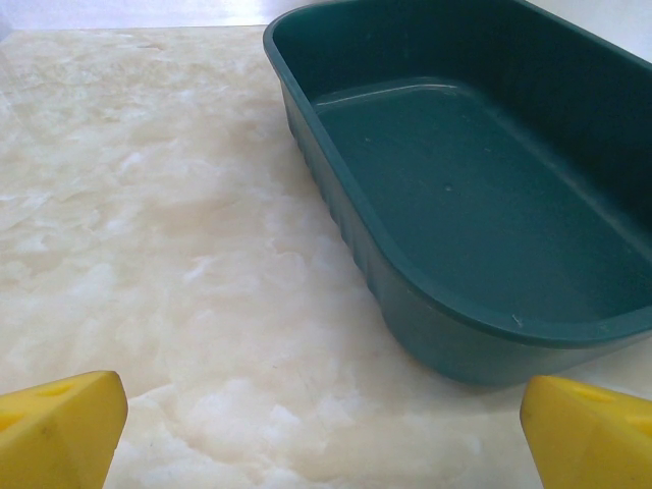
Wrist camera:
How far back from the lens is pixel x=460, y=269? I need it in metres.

approx. 0.191 m

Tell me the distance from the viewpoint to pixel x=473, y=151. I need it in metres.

approx. 0.249 m

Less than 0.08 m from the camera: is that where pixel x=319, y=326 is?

no

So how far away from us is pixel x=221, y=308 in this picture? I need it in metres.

approx. 0.181 m

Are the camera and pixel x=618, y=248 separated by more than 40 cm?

no

